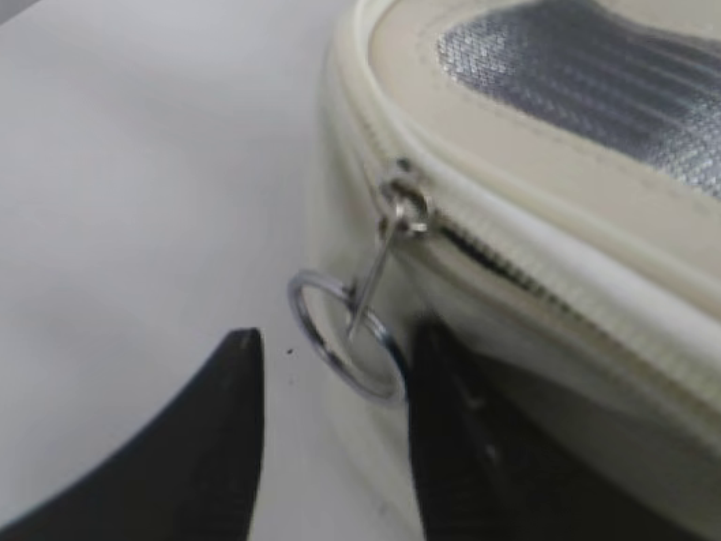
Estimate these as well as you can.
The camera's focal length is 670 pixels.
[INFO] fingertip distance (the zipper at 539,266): 0.05 metres
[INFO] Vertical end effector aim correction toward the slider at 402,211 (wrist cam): up
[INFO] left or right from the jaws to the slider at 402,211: right
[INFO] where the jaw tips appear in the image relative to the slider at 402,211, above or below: below
